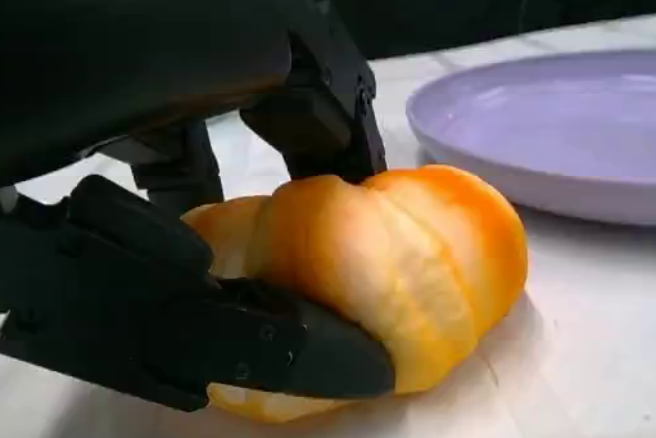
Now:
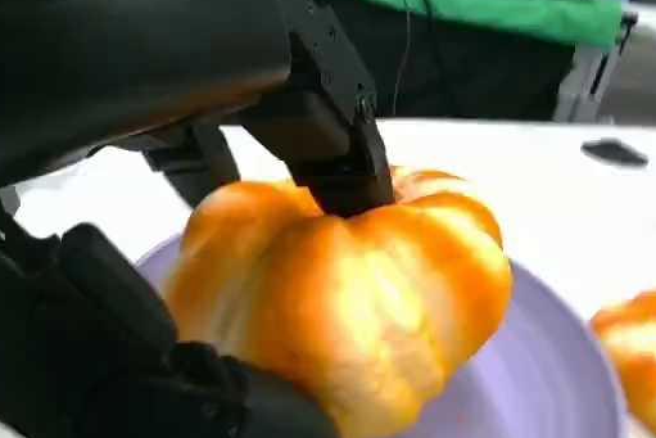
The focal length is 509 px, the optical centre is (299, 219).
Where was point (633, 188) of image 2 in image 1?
out of view
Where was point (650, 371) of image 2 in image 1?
out of view
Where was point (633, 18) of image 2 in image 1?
out of view
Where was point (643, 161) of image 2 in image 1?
out of view
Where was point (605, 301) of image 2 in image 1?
out of view
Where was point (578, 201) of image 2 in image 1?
out of view
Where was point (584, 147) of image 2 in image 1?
out of view
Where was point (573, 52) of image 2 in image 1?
out of view
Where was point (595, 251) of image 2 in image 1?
out of view
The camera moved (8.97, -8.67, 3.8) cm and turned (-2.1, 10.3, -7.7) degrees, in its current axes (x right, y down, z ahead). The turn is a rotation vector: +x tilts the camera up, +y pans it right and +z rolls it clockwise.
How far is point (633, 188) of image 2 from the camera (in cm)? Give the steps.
Match in image 1: out of view, so can't triangulate
Depth by eye ≈ 42.8 cm
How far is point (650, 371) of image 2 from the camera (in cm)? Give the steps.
Match in image 1: out of view, so can't triangulate
Depth by eye ≈ 19.2 cm
